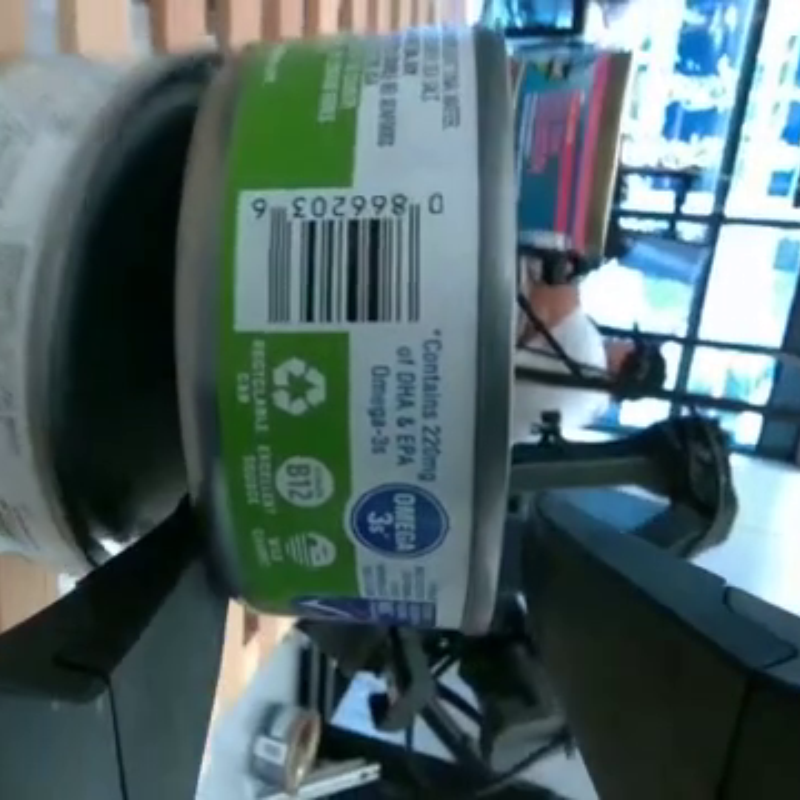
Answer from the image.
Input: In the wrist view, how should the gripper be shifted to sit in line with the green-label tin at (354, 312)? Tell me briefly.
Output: 0.2 inches to the left and 1.5 inches up.
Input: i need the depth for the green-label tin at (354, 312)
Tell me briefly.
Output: Around 3.0 inches.
